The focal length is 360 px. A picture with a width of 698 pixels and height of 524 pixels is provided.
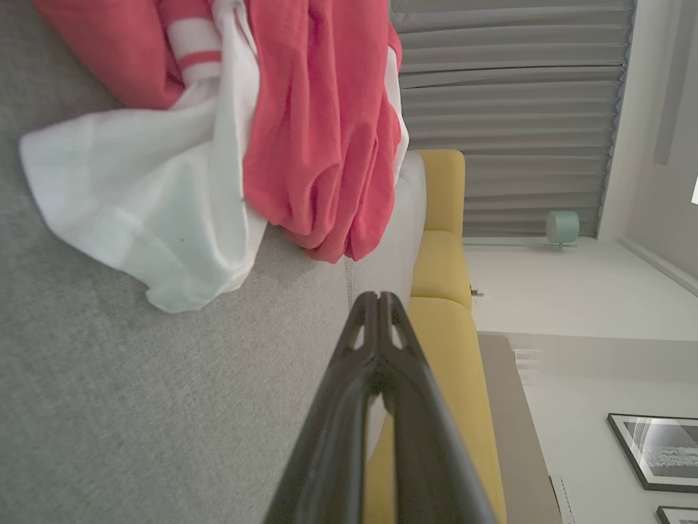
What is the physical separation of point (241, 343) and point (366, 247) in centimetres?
10.3

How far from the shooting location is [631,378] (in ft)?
6.166

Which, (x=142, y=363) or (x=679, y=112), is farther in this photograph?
(x=679, y=112)

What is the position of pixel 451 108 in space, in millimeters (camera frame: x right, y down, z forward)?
(998, -1494, 3428)

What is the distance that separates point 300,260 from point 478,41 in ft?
12.214

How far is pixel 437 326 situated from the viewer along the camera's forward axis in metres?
1.517

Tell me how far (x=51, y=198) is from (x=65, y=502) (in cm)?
9.6

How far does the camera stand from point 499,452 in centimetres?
123.6

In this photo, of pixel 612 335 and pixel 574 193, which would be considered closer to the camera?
pixel 612 335

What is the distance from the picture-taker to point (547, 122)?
3.268m

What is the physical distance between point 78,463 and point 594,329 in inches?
94.27

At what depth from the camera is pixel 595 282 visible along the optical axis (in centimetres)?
252.5

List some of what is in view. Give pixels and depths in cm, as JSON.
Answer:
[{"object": "curtain", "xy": [515, 109], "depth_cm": 329.6}, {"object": "yellow seat", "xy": [446, 319], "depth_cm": 157.6}]

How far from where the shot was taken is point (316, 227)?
0.192 m

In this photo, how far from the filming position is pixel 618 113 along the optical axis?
9.987 ft

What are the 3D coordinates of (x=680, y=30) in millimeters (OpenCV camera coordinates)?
(2715, -1921, 2651)

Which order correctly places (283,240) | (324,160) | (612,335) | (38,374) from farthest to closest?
(612,335) > (283,240) > (324,160) > (38,374)

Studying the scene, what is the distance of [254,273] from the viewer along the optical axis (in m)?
0.212
